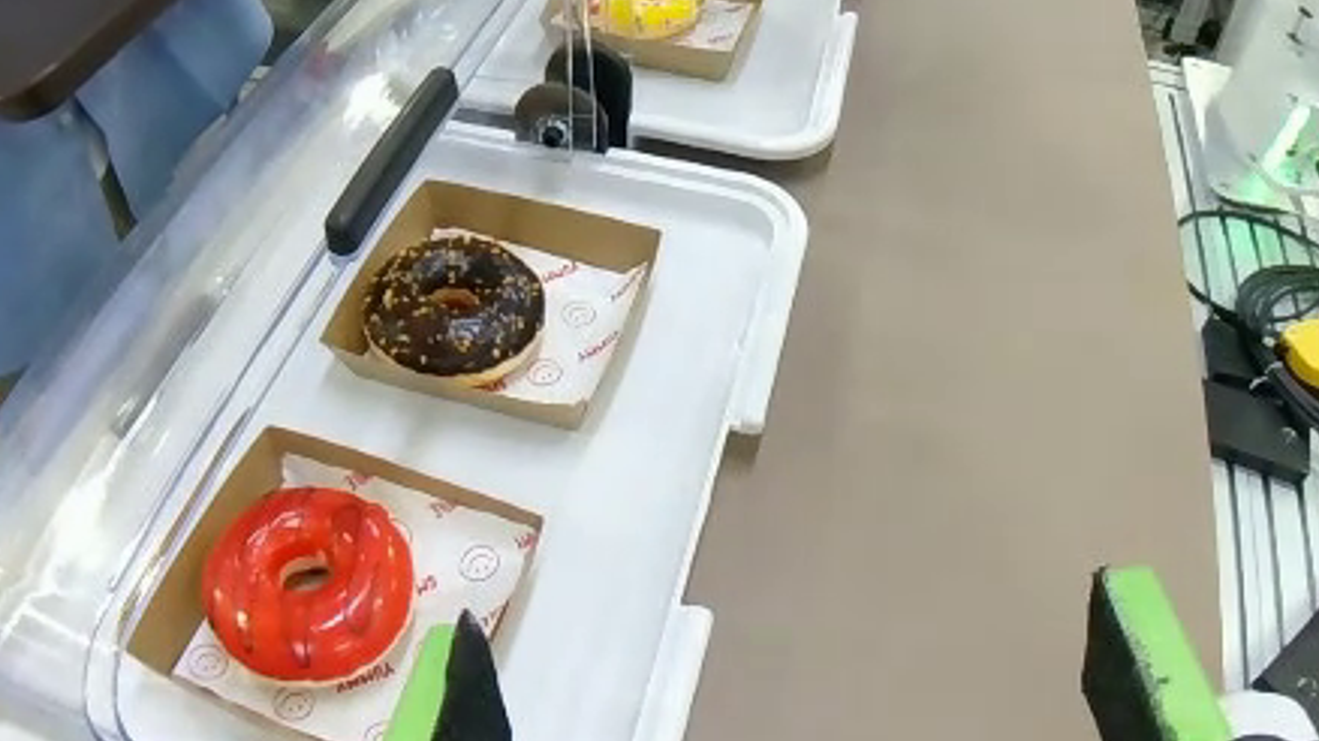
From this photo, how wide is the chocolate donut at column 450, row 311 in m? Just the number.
0.094

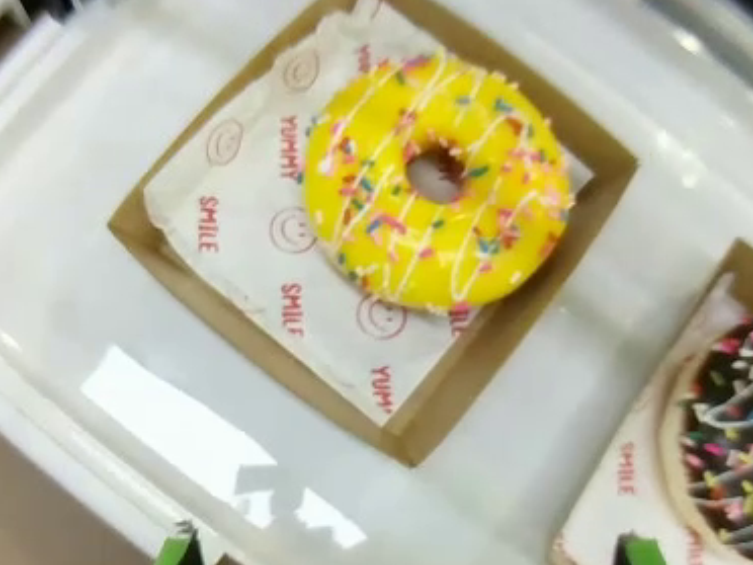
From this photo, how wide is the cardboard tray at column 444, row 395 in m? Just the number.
0.136

